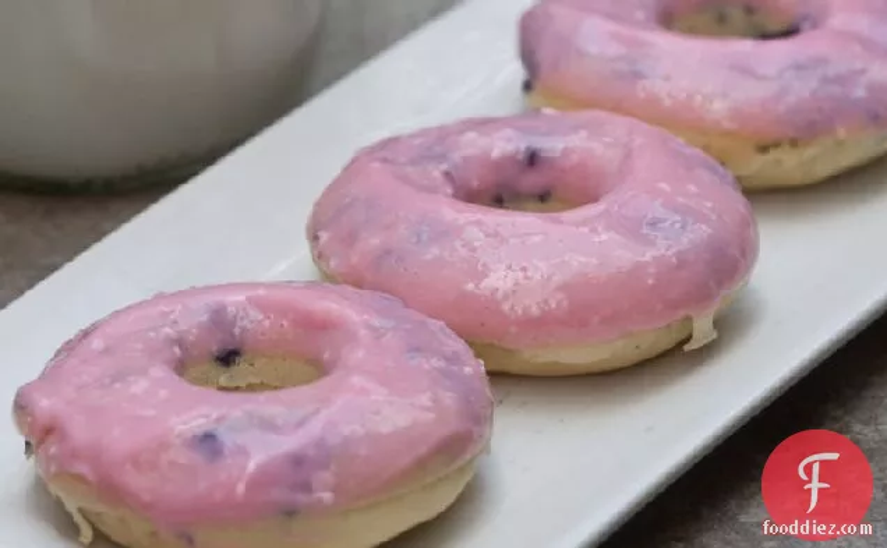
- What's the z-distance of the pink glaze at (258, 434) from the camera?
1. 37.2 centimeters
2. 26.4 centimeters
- 1. 37.2 centimeters
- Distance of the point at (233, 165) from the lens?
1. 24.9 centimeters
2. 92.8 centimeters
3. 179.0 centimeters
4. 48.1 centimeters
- 4. 48.1 centimeters
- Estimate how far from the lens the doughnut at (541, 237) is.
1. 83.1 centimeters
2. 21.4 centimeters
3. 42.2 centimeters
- 3. 42.2 centimeters
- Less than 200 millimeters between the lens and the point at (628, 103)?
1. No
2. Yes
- 1. No
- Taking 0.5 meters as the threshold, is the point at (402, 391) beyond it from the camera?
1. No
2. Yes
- 1. No
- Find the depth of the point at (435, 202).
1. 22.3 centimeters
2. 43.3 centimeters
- 2. 43.3 centimeters
